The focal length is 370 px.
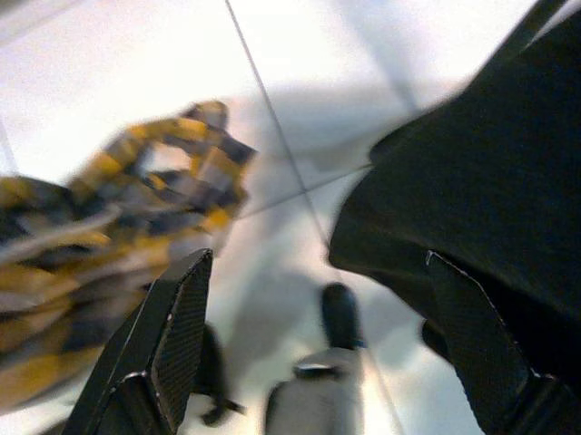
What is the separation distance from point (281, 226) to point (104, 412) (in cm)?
63.6

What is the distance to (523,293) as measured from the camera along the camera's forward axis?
79 millimetres

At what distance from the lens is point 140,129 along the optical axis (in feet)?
2.28

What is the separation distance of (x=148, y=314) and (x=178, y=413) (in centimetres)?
2.3

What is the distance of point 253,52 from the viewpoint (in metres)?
0.72

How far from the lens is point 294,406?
29.7 cm

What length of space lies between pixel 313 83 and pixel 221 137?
205mm

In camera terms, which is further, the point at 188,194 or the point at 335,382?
the point at 188,194

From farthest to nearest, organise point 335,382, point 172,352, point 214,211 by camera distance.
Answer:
point 214,211
point 335,382
point 172,352

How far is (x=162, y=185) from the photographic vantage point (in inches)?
28.01

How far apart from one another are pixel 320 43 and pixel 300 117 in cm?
14.7

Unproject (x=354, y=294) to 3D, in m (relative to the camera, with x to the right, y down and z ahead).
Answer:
(0.117, 0.155, 0.669)

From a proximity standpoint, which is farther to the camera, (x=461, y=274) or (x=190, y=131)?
(x=190, y=131)

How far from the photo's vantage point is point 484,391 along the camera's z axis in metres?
0.08

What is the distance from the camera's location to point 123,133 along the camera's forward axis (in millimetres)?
685

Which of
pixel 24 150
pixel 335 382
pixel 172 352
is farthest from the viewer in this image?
pixel 24 150

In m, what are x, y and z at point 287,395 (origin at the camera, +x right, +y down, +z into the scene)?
(-0.003, 0.159, 0.313)

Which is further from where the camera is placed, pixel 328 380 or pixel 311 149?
pixel 311 149

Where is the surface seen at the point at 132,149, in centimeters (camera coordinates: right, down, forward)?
(-30.0, -11.7, 69.6)

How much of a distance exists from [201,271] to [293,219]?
1.961 ft

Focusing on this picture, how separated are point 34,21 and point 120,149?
1.367 ft

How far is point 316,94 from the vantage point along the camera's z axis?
27.75 inches

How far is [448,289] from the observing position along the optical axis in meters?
0.10
